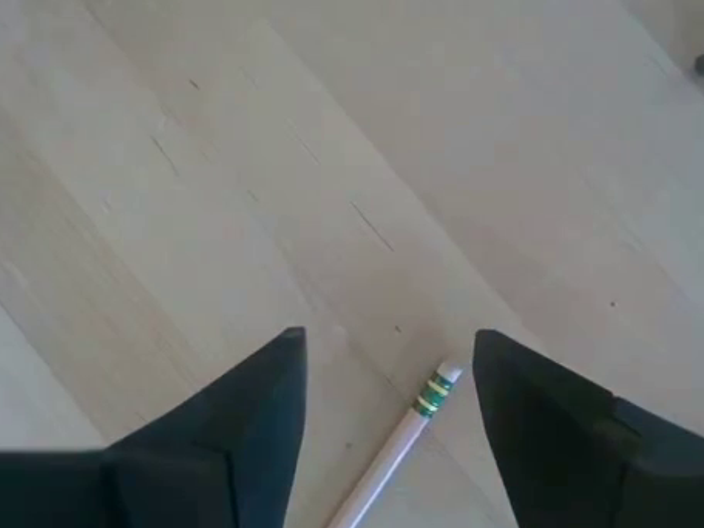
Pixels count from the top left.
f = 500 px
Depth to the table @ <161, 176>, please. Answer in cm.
17.3 centimeters
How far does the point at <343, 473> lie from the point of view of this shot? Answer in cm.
16.8 centimeters
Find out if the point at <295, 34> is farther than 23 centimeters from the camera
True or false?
false
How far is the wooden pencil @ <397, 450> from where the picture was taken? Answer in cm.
16.7 centimeters
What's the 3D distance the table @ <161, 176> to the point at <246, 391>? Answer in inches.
4.9 inches
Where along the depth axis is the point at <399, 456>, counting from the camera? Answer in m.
0.167 meters
